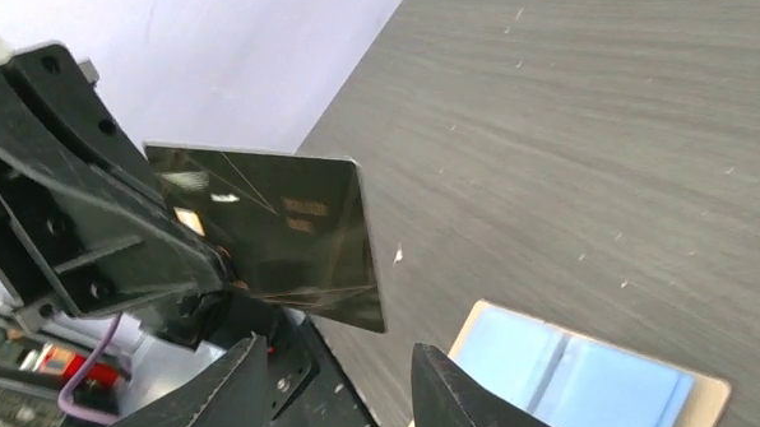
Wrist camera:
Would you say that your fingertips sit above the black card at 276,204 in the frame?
No
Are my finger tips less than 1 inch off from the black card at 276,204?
No
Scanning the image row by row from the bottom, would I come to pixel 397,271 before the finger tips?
No
